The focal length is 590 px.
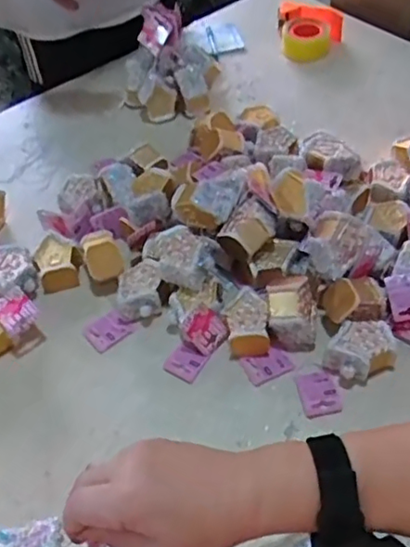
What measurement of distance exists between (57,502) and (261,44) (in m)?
0.98

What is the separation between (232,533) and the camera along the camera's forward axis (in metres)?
0.35

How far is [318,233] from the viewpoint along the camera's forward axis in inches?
29.85

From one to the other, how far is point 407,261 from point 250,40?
2.280 feet

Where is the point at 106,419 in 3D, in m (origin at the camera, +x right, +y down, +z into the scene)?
(-0.120, 0.178, 0.726)

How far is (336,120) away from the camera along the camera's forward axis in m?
1.15

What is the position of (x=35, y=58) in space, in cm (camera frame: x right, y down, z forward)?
(-33.2, -42.4, 116.8)

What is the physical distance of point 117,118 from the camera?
1124 mm

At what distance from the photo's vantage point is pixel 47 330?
82.1cm

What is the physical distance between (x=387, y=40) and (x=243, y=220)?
0.66m

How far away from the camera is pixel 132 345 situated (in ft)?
2.61

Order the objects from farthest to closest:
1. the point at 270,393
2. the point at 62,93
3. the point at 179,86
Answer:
the point at 62,93
the point at 179,86
the point at 270,393

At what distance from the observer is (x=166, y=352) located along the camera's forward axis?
777 millimetres

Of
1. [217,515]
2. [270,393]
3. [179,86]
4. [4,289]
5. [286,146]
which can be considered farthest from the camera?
[179,86]

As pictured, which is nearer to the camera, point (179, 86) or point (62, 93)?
point (179, 86)

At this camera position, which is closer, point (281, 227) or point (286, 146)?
point (281, 227)

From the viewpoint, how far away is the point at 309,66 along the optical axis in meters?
1.17

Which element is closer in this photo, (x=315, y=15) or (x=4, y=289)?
(x=4, y=289)

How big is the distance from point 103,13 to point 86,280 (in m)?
0.50

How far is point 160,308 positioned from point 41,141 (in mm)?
460

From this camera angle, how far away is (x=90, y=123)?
112.6cm

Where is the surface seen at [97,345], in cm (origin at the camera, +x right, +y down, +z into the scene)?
(-14.2, 9.5, 79.5)

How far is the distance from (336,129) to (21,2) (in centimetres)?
63.2
